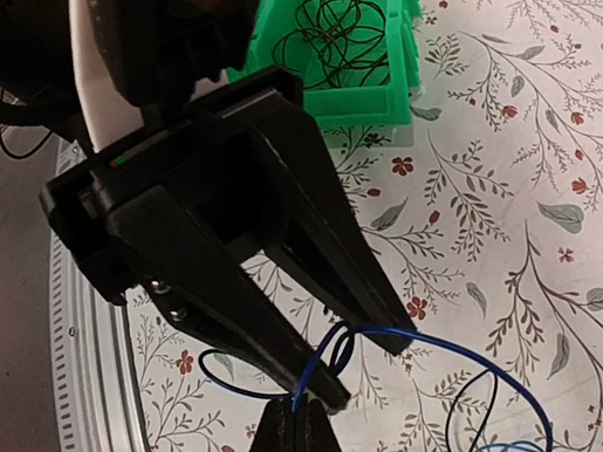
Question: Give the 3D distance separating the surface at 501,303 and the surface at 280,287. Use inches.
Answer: 6 in.

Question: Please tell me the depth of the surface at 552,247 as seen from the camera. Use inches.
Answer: 9 in.

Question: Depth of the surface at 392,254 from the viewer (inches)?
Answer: 10 in.

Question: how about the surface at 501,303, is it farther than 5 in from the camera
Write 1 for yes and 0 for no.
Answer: 1

